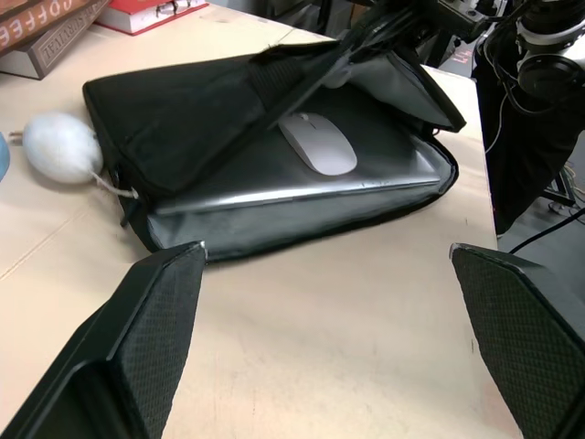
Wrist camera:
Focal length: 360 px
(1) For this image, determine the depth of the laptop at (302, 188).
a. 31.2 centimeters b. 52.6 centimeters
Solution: a
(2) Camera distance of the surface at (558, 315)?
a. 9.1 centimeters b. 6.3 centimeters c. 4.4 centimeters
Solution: b
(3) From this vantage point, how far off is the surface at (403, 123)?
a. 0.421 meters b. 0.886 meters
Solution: a
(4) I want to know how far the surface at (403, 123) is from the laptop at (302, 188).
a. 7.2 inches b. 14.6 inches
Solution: a
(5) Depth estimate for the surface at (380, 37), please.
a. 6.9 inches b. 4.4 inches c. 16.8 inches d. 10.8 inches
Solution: d
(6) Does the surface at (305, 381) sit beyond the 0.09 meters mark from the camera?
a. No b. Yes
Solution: b
